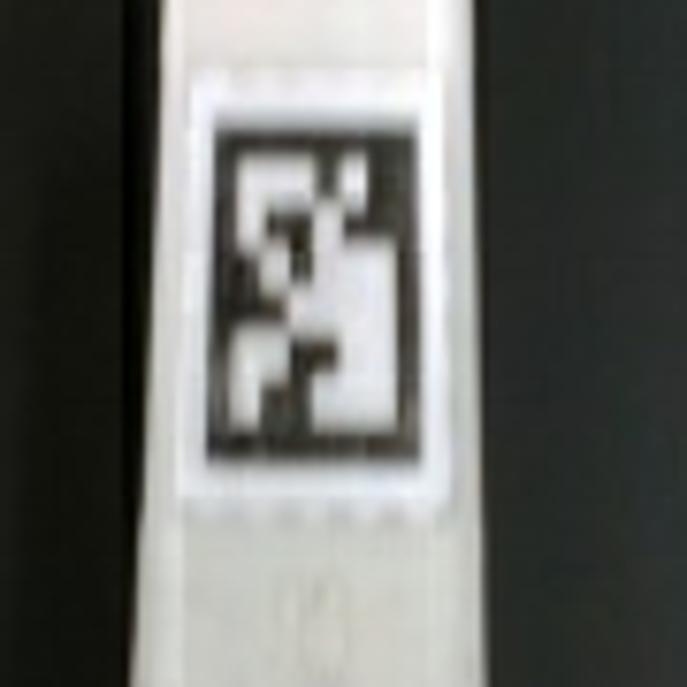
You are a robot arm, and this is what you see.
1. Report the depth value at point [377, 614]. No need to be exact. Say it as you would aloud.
Four inches.
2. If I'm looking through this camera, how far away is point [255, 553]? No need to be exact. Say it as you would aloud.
Four inches.
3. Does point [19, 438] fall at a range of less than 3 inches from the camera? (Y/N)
N.
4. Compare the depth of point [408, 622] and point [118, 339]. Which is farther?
Point [118, 339].
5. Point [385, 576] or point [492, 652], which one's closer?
Point [385, 576].
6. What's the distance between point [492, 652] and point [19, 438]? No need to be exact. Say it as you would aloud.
Two inches.
